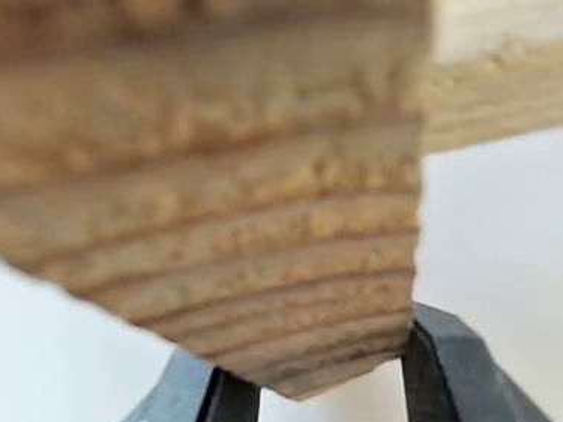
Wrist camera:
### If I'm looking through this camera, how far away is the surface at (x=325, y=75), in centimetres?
4.3

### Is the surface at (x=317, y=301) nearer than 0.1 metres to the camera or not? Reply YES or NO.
YES.

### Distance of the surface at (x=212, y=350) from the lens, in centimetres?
6.5

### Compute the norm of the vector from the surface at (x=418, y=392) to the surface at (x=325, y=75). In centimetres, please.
5.2

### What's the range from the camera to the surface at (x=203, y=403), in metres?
0.063

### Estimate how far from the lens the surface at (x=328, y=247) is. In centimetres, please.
5.8

